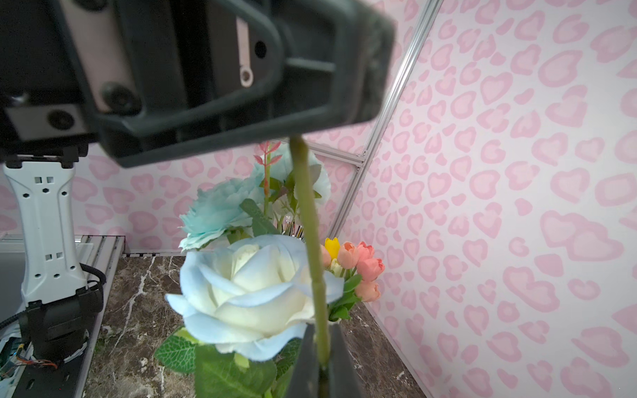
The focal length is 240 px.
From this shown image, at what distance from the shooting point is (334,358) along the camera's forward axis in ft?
0.24

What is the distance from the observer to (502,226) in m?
0.56

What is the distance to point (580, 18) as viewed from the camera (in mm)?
486

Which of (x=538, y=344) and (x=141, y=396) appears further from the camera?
(x=538, y=344)

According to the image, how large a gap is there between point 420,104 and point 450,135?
154 millimetres

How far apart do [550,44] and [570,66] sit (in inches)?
2.71

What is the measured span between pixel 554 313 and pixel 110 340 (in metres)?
0.89

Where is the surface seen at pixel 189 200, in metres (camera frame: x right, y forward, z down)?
(-0.396, 0.727, 0.004)

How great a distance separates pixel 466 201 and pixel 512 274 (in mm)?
188

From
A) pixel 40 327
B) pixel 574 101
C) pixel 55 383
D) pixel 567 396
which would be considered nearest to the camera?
pixel 40 327

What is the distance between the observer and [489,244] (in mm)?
573

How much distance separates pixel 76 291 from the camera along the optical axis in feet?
1.25

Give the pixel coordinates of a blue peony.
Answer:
(220, 210)

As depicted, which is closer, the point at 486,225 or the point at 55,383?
the point at 55,383

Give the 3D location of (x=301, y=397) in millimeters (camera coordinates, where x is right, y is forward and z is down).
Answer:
(-4, 60, 48)

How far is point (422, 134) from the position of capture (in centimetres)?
75.3

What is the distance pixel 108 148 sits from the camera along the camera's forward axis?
2.55 inches

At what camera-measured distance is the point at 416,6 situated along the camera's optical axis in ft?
2.42
